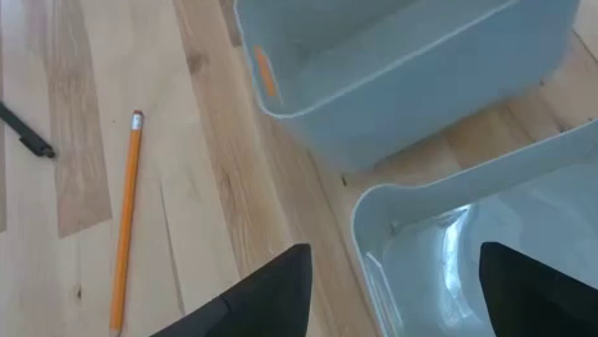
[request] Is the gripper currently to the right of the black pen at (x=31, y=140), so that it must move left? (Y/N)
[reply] Y
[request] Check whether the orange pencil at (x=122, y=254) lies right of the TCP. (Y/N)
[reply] N
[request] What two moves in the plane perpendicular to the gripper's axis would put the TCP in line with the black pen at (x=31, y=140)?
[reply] left: 29.1 cm; down: 3.2 cm
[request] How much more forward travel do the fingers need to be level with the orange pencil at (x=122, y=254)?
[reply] 17.6 cm
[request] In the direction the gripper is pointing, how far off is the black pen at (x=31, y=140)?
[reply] 25.1 cm
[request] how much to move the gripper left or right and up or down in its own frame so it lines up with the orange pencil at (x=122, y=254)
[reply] left: 18.6 cm; down: 10.1 cm
